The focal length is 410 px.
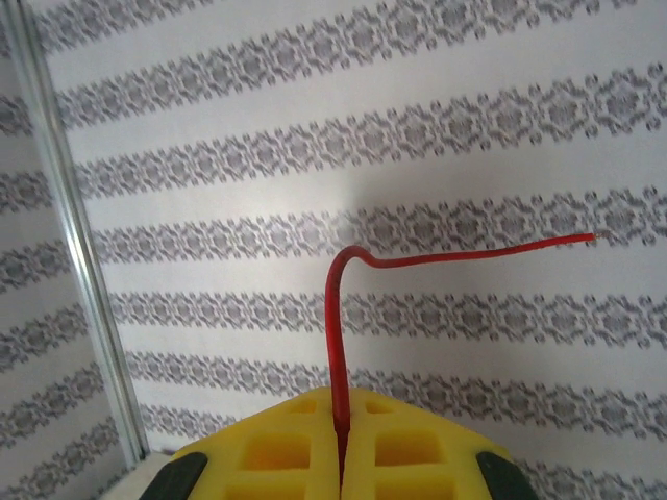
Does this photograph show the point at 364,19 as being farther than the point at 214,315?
No

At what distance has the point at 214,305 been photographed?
30.19 inches

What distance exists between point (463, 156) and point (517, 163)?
0.222 ft

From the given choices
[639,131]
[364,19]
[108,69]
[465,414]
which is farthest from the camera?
[108,69]

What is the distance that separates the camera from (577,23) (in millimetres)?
462

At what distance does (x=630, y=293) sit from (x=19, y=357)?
976 mm

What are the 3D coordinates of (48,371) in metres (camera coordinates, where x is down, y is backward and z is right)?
(0.225, -0.780, -0.549)

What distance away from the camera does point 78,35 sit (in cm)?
73.3

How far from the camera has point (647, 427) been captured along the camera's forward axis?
0.539m

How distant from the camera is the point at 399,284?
62.1cm

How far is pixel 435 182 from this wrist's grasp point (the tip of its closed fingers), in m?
0.509

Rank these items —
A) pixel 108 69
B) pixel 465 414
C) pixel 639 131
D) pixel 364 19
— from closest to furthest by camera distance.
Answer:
pixel 639 131 → pixel 364 19 → pixel 465 414 → pixel 108 69

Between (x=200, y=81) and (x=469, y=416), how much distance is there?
68.3 centimetres

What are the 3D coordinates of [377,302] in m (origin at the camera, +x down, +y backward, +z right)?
(0.075, -0.642, 0.069)

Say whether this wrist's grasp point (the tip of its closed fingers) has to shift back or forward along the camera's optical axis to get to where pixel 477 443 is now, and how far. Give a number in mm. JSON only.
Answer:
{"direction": "back", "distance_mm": 27}

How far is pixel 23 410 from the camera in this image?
29.09 inches

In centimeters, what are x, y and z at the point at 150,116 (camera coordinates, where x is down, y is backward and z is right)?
(-24.2, -71.3, -32.1)

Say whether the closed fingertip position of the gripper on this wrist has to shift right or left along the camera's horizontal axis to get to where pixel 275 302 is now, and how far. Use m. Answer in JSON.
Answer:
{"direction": "left", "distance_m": 0.102}

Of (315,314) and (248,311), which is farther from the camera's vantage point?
(248,311)

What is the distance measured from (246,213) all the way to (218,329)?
0.795 ft

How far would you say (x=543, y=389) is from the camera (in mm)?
579

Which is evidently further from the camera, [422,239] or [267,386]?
[267,386]

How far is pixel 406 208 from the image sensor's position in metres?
0.588

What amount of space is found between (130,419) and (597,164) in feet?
3.311

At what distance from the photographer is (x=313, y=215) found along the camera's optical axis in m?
0.645

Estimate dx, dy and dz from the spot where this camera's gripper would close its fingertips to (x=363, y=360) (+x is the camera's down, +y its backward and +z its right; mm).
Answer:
(141, -586, 48)

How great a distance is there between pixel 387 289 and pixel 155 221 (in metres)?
0.452
